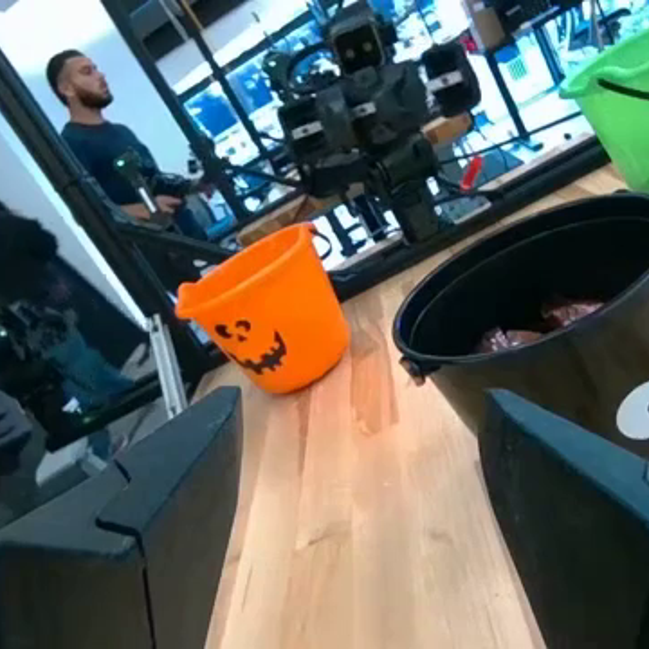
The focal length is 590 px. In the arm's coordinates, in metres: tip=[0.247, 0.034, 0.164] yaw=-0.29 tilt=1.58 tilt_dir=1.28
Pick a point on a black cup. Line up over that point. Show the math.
Black cup: pixel (559, 377)
Spot straight below the gripper: below the image
Offset right in the image ~ 0.051 m
Offset up in the image ~ 0.120 m
Image right, in the arm's axes = (cos(yaw), sin(yaw)) = (cos(-0.29), sin(-0.29)) = (0.958, -0.286)
Image up, in the arm's axes = (-sin(yaw), cos(yaw)) = (0.286, 0.958)
Move = offset right * image right + offset up * image up = 0.051 * (0.958, -0.286) + 0.120 * (0.286, 0.958) = (0.083, 0.100) m
Goal = tip + move = (0.247, 0.034) + (0.083, 0.100) = (0.330, 0.134) m
Length of the move = sqrt(0.083**2 + 0.100**2) = 0.130 m
Already lined up (within 0.02 m)? 0.130 >= 0.02, so no
